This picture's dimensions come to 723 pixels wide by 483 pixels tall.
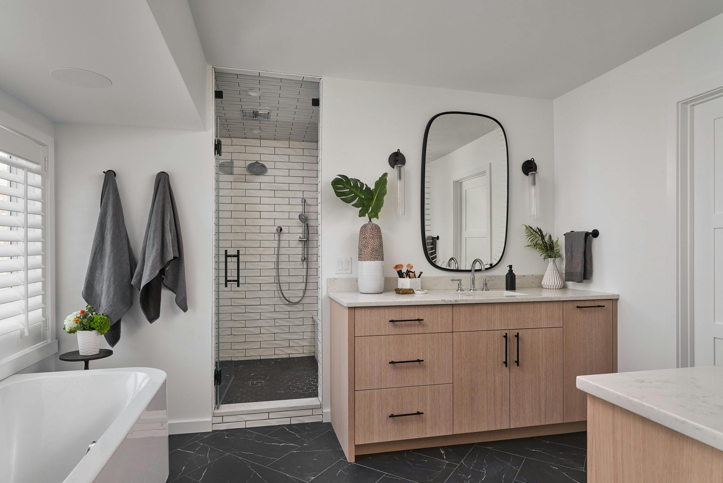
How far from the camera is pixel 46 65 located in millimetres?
1733

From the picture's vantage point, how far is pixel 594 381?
1.00 metres

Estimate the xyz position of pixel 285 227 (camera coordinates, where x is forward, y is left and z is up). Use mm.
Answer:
(4277, 774, 145)

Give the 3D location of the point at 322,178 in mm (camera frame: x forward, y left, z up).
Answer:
(2945, 275, 445)

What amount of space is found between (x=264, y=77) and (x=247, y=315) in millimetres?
2315

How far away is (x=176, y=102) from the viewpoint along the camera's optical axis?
2244mm

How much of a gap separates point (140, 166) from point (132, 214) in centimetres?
32

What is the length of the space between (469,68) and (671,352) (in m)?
2.16

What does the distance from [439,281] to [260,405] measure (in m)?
1.53

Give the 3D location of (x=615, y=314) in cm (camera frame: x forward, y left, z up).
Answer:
(280, -170, -49)

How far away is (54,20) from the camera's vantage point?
1.37m

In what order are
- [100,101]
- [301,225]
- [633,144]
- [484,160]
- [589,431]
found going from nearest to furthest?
[589,431], [100,101], [633,144], [484,160], [301,225]

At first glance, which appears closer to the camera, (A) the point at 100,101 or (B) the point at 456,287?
(A) the point at 100,101

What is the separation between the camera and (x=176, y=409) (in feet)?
8.85

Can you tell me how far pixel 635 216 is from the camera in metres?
2.68

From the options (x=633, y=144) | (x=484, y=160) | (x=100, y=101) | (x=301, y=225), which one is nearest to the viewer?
(x=100, y=101)

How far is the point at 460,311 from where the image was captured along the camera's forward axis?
2484 millimetres

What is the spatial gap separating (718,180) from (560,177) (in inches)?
45.1

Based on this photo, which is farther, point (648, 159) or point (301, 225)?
point (301, 225)

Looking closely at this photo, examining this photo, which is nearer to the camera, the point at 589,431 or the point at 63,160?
the point at 589,431

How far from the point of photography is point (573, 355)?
2.67m

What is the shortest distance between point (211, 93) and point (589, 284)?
298cm

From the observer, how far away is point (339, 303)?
2.54 meters
